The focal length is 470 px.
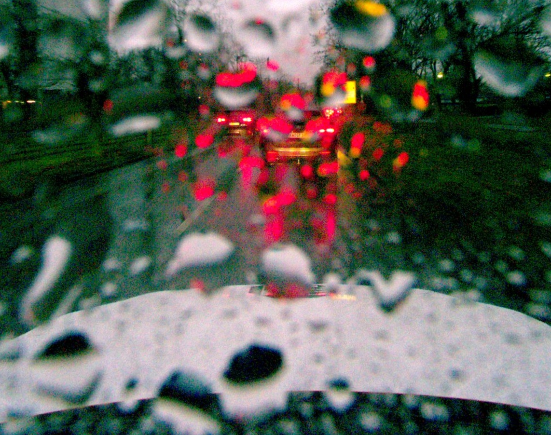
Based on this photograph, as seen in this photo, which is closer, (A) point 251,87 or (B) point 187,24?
(A) point 251,87

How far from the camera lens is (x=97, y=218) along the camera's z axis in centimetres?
1380

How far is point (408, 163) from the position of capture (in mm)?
11368

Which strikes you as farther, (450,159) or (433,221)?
(450,159)

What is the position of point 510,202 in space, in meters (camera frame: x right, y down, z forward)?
(3.25, -0.21, 6.54)

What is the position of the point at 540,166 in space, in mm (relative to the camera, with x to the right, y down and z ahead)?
(5655, -1072, 9920)

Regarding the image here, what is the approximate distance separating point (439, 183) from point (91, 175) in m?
7.65

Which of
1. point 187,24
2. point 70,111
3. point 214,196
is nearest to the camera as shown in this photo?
point 214,196

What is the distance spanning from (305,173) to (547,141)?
1048 cm

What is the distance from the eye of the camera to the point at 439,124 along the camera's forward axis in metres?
32.2

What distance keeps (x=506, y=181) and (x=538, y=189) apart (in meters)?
0.67

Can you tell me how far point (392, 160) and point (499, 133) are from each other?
36.5 feet

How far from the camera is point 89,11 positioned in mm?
12452

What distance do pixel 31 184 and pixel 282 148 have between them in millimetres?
4963

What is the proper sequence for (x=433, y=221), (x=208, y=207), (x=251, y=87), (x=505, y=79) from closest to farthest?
(x=433, y=221), (x=208, y=207), (x=251, y=87), (x=505, y=79)

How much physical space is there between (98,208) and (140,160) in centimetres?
174

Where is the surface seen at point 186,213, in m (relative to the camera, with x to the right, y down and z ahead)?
(-1.29, -0.08, 7.05)

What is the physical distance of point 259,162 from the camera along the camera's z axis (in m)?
10.2

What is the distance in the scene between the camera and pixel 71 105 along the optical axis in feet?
183

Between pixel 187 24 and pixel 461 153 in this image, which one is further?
pixel 187 24

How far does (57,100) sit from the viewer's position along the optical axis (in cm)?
4561

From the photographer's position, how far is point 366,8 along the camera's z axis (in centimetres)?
1908

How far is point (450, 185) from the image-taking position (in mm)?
8250
